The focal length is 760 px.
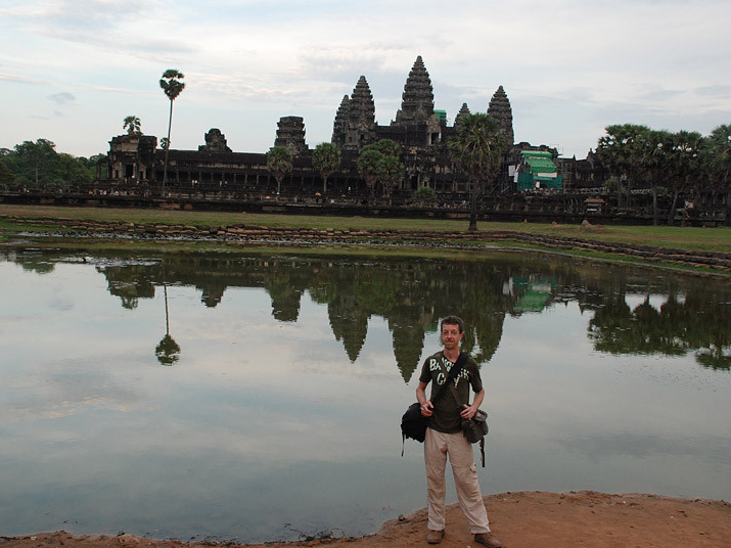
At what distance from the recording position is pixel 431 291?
2080 centimetres

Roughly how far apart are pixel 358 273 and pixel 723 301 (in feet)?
35.9

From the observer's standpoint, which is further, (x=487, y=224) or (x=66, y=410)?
(x=487, y=224)

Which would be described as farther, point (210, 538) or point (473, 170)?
point (473, 170)

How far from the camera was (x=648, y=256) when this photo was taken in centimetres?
3394

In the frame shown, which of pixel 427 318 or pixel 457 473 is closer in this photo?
pixel 457 473

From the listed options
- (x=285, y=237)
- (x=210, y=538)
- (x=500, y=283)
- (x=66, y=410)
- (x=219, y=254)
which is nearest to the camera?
(x=210, y=538)

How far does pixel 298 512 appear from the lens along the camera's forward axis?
6206 mm

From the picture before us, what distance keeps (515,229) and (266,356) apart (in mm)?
44733

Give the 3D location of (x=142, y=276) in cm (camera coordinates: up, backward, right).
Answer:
(-7, -2155, -630)

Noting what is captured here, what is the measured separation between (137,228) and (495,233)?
2161cm

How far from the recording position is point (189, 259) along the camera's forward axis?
2802 centimetres

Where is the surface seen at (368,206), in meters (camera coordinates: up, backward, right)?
(5.63, -63.09, 0.25)

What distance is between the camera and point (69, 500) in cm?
625

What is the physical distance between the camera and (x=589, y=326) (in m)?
15.9

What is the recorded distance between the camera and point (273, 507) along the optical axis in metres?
6.28

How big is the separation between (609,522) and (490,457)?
181cm

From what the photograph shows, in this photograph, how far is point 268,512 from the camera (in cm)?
618

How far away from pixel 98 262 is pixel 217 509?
67.9 ft

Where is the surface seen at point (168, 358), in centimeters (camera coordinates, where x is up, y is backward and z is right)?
(-125, -1127, -292)

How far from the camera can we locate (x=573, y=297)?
2094 cm

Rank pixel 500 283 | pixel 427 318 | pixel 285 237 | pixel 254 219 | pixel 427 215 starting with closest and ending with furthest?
pixel 427 318
pixel 500 283
pixel 285 237
pixel 254 219
pixel 427 215

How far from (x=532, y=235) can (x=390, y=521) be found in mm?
41588
